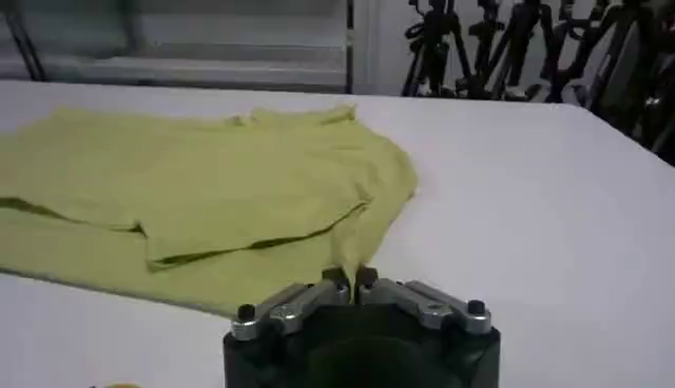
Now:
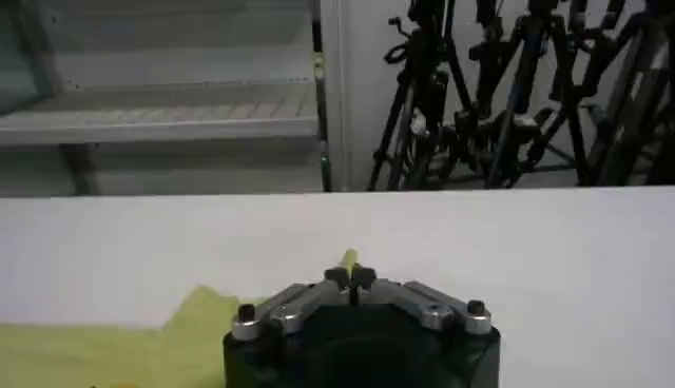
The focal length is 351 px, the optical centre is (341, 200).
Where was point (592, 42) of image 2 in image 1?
[580, 31]
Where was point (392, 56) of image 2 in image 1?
[411, 32]
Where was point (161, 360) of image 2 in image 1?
[262, 134]
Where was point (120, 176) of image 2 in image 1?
hidden
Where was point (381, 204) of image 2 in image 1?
[377, 100]
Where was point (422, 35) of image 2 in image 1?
[434, 14]
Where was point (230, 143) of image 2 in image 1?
hidden
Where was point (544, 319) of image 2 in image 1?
[445, 136]
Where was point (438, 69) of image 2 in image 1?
[442, 40]
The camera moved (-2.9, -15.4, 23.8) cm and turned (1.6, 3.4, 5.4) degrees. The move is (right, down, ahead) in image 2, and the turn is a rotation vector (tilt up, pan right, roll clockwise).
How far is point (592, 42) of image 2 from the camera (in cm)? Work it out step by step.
Same point in image 1: (580, 31)
Lens distortion: small
Corrected for the turn = (580, 31) rotated by (-1.6, -3.4, -5.4) degrees = (532, 29)
Disparity in x = 532 - 592 = -60 px
Pixels from centre = 532 - 341 = 191 px
Depth = (focal length · move right - pixels from centre · move ahead) / disparity = (351 · (-2.9) - 191 · 23.8) / (-60) = (-1017.9 - 4545.8) / (-60) = -5563.7 / (-60) = 92.7 cm
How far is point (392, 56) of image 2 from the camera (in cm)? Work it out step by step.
Same point in image 1: (411, 32)
Lens distortion: small
Corrected for the turn = (411, 32) rotated by (-1.6, -3.4, -5.4) degrees = (374, 41)
Disparity in x = 374 - 392 = -18 px
Pixels from centre = 374 - 341 = 33 px
Depth = (focal length · move right - pixels from centre · move ahead) / disparity = (351 · (-2.9) - 33 · 23.8) / (-18) = (-1017.9 - 785.4) / (-18) = -1803.3 / (-18) = 100.2 cm
